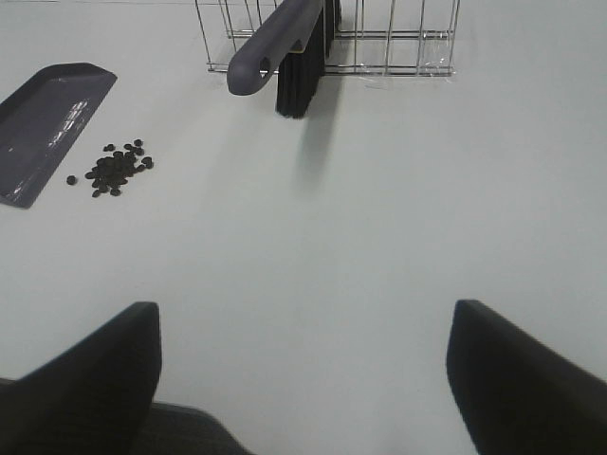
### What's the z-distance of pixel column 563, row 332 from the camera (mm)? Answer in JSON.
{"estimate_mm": 353}

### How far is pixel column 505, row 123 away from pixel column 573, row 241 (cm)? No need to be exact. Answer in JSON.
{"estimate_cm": 15}

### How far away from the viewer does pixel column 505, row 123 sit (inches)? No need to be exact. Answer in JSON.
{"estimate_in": 20}

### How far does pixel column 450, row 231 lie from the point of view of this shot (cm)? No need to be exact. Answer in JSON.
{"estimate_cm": 42}

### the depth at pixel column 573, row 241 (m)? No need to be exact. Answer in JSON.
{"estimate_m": 0.40}

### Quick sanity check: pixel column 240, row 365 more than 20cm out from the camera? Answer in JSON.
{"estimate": true}

